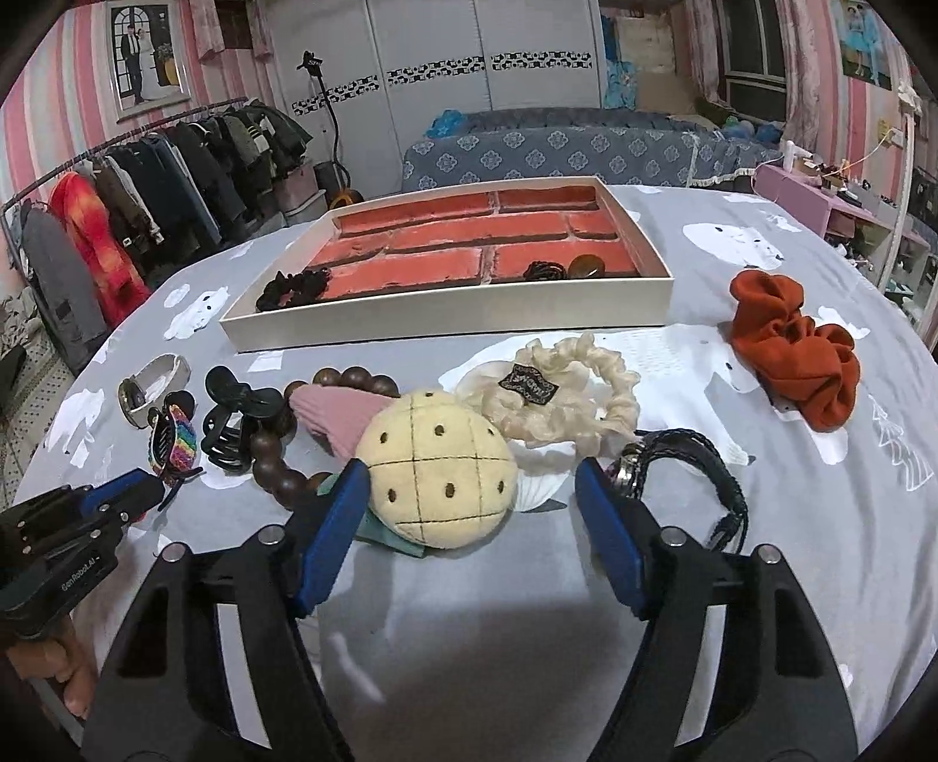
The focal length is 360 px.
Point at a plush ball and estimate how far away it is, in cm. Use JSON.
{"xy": [437, 478], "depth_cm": 11.5}
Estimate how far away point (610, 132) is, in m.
1.154
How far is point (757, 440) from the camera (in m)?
0.132
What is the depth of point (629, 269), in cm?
25.2
